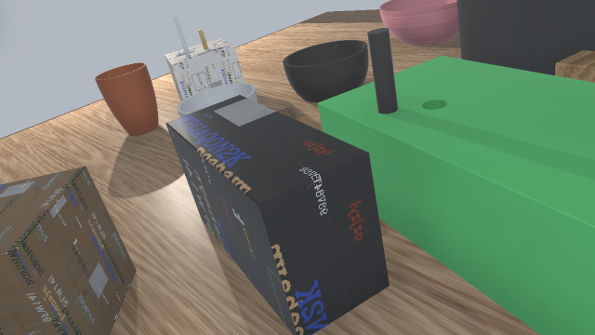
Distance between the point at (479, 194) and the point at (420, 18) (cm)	47.6 centimeters
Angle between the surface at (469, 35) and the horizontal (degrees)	88°
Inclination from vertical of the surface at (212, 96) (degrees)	8°
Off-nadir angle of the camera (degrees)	63°
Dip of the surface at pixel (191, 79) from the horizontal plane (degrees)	90°
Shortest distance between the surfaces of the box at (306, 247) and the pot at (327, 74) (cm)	18.4 centimeters
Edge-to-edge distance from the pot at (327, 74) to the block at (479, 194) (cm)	15.4 centimeters
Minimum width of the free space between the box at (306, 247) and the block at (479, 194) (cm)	3.5 centimeters
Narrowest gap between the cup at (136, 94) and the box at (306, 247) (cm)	25.4 centimeters
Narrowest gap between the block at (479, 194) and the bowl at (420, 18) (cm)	27.8 centimeters
